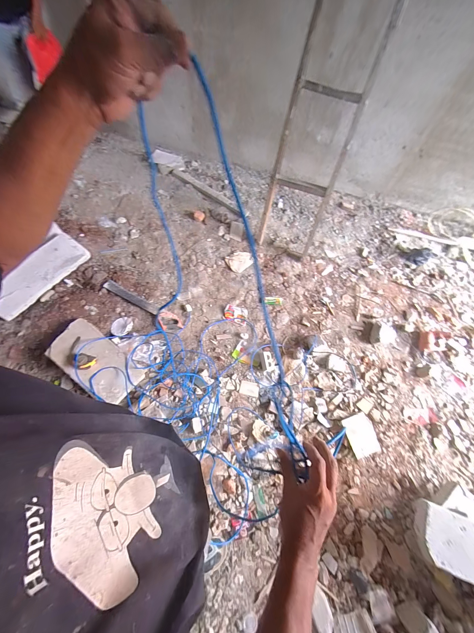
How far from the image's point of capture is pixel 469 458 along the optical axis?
1.232 metres

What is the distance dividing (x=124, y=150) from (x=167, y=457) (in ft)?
7.407

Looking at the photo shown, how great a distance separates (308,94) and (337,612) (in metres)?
2.687

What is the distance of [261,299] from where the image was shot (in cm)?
167.5

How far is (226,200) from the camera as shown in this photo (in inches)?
79.51

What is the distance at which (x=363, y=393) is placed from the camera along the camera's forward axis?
4.658 feet

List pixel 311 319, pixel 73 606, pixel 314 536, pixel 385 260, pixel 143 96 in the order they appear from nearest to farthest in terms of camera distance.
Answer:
1. pixel 73 606
2. pixel 143 96
3. pixel 314 536
4. pixel 311 319
5. pixel 385 260

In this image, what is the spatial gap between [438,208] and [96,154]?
2.717m

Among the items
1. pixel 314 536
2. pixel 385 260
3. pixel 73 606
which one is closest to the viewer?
pixel 73 606

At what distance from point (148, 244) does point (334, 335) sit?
1.417 m

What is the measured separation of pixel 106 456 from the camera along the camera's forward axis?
0.285 meters

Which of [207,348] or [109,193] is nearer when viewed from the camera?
[207,348]

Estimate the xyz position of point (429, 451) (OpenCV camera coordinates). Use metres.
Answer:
(1.001, 0.704, 1.261)

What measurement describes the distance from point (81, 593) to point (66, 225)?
1855 mm

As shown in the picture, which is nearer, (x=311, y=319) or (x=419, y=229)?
(x=311, y=319)

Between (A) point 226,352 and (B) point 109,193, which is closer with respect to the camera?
(A) point 226,352

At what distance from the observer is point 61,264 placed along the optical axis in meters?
1.360

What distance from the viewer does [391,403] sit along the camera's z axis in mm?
1382

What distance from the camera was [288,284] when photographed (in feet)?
5.732

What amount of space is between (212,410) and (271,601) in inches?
40.65

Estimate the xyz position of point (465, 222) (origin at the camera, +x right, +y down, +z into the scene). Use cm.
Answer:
(189.3, -77.4, 200.8)

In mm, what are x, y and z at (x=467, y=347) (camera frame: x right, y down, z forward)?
(1458, 199, 1534)

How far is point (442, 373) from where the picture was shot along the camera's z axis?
58.05 inches
